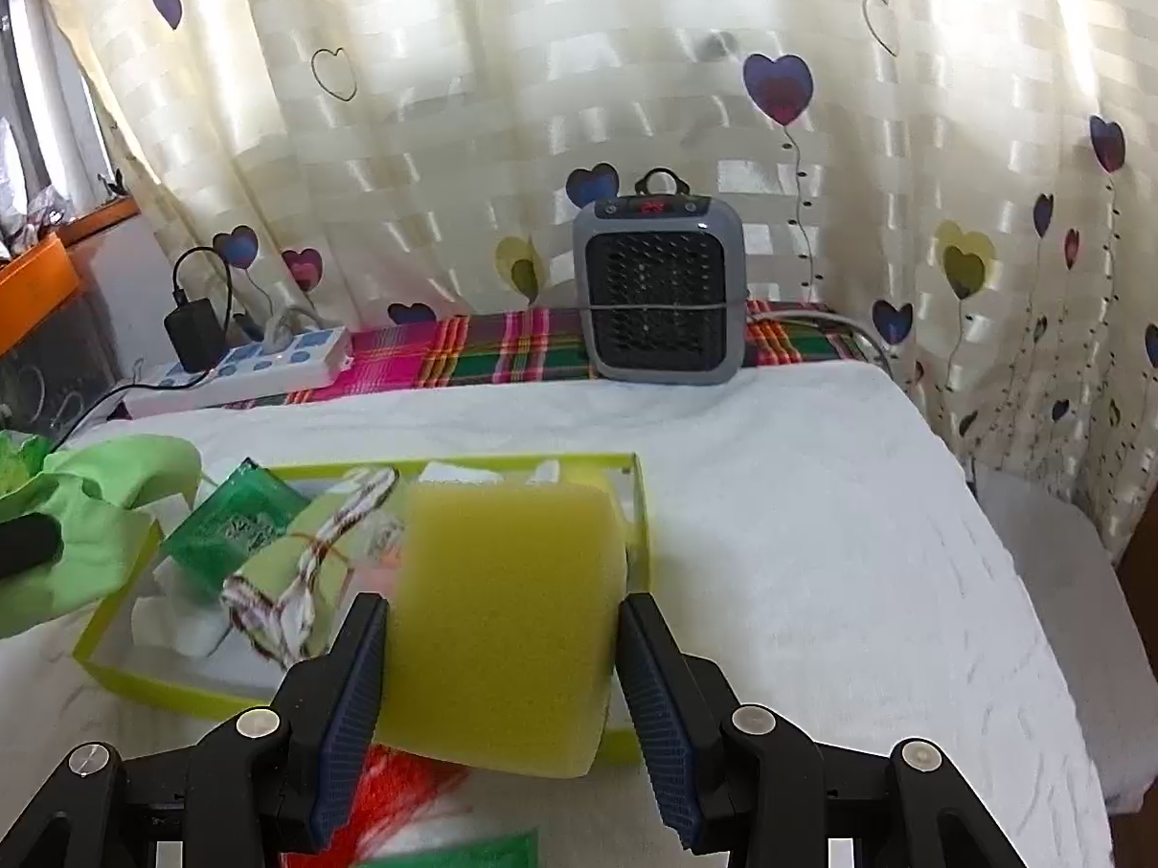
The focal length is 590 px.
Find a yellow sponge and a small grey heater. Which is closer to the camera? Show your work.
Yellow sponge: at (510, 589), depth ≈ 10.4 cm
Small grey heater: at (658, 260), depth ≈ 36.3 cm
Comparison: 10.4 < 36.3
Closer: yellow sponge
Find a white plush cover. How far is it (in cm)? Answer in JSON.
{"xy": [824, 545], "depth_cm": 26.5}
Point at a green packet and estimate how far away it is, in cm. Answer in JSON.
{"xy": [254, 506], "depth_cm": 30.8}
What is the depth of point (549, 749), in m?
0.093
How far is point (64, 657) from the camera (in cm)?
28.1
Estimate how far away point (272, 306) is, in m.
0.571
